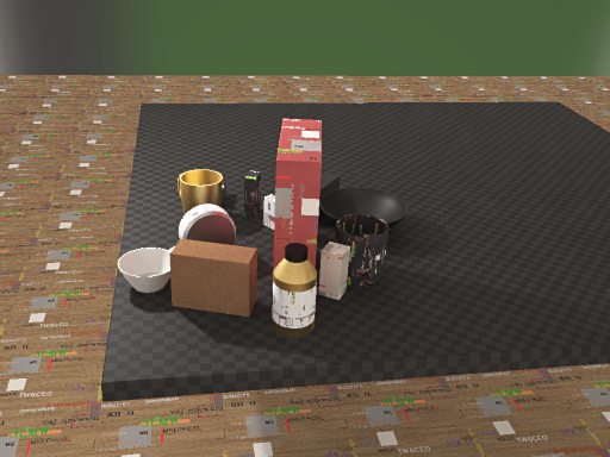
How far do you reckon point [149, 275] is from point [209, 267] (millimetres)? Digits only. 145
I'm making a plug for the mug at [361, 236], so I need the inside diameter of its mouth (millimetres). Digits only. 71
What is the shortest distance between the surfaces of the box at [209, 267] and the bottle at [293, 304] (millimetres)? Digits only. 34
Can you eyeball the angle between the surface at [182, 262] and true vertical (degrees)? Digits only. 1
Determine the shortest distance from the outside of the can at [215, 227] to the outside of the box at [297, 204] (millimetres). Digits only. 67
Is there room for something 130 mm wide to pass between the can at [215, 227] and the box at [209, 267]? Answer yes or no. no
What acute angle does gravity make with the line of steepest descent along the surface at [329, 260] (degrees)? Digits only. 0
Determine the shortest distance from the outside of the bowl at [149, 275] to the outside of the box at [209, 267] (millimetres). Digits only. 10
